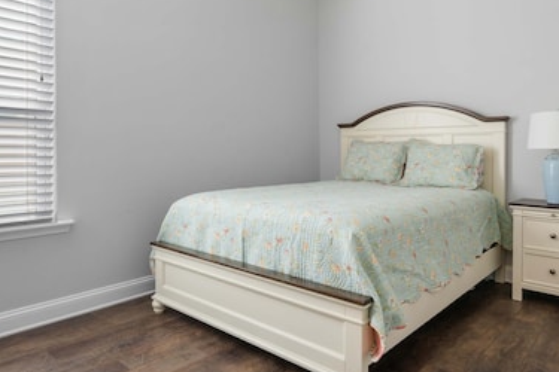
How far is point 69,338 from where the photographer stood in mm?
2388

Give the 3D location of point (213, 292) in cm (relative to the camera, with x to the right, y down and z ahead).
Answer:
(-33, 55, 229)

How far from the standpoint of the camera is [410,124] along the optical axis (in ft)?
11.6

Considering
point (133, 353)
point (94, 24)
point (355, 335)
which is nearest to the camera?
point (355, 335)

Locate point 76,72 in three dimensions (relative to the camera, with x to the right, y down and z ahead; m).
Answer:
(-1.21, -0.69, 2.59)

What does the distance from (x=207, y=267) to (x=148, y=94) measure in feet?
4.36

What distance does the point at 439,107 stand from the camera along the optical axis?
11.0ft

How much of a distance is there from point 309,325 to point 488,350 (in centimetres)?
97

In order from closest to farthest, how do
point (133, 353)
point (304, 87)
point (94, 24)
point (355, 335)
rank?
point (355, 335) < point (133, 353) < point (94, 24) < point (304, 87)

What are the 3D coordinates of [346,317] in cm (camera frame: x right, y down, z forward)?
(27, 51, 169)

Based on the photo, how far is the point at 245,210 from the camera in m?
2.20

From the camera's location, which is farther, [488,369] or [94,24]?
[94,24]

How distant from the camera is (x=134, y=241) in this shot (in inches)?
117

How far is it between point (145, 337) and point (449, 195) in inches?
76.0

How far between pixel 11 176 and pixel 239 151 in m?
1.62

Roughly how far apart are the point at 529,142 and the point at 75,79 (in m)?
2.84

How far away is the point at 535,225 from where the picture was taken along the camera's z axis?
2.64m

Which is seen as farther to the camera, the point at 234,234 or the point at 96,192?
the point at 96,192

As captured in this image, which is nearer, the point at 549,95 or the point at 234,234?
the point at 234,234

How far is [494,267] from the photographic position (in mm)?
2974

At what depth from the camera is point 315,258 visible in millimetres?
1834

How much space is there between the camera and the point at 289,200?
7.68 ft

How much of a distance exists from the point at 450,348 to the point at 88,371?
5.61ft
